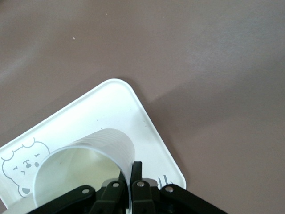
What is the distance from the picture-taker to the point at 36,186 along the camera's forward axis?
0.419ft

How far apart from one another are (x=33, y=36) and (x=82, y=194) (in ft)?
0.962

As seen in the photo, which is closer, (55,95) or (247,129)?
(247,129)

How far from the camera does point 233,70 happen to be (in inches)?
10.03

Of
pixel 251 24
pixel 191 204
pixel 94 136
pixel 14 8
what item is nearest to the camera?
pixel 191 204

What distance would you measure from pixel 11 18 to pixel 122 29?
0.639ft

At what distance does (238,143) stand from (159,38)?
20.2 centimetres

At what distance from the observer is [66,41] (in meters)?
0.282

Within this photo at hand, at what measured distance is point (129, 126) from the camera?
28.1 cm

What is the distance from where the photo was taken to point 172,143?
0.277 metres

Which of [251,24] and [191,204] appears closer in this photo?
[191,204]

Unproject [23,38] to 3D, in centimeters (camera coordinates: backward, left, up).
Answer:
(-29.1, 20.6, 11.9)

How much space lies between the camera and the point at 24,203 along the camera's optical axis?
0.994 feet

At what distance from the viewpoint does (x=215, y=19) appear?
0.251 metres

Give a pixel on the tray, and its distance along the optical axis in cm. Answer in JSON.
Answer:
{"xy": [147, 129], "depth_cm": 27.8}

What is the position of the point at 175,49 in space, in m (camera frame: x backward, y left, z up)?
(-0.262, -0.048, 0.089)

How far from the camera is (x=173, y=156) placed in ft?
0.916

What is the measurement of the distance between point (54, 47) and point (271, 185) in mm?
411
